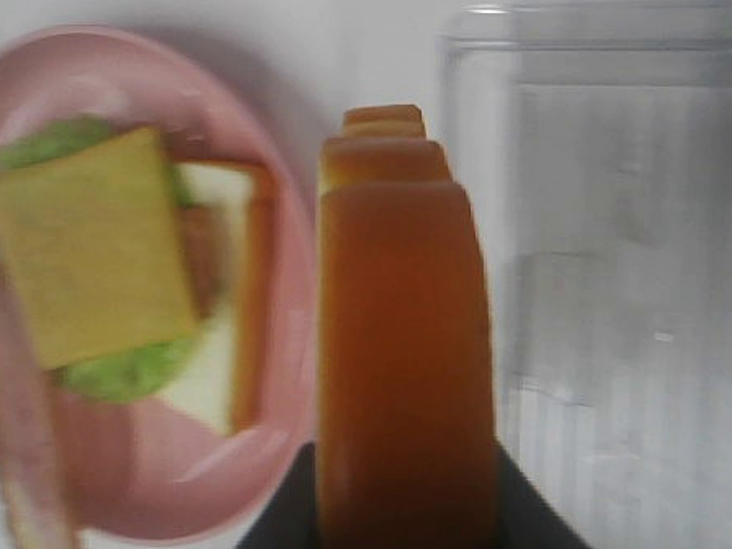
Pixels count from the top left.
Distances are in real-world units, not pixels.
From the spot at (332, 357), how far is the spot at (193, 368)? Roughly 9.9 inches.
From the spot at (445, 141), how far is the spot at (348, 536)? Roughly 9.2 inches.
From the spot at (89, 180), how far is the spot at (64, 342)? Roughly 2.7 inches.
the spot at (332, 357) further than 4 inches from cam
(Y/N) N.
From this vantage point, how far off is the spot at (348, 536)? Roughly 3.2 inches.
I want to know how far the spot at (484, 170) is from the camera. Roughly 11.6 inches.
How far does the camera sit from the spot at (193, 368)? Roughly 12.8 inches.
